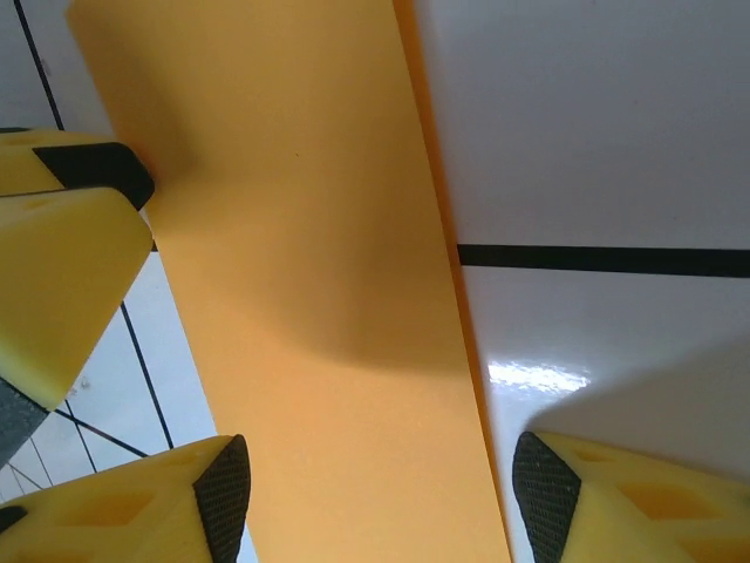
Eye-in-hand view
Lining up the fingers on the strip at column 709, row 263 means moving them 44 millimetres right and 47 millimetres up.
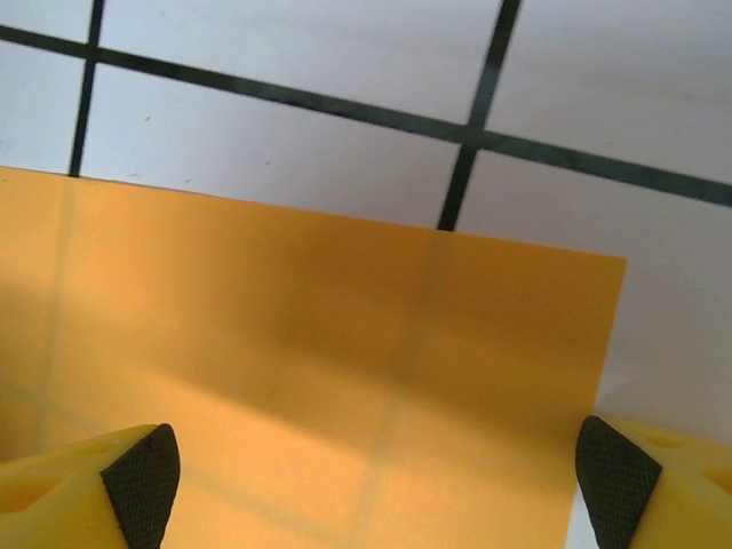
Lining up the fingers on the orange paper sheet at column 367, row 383 means moving them 2 millimetres left and 4 millimetres up.
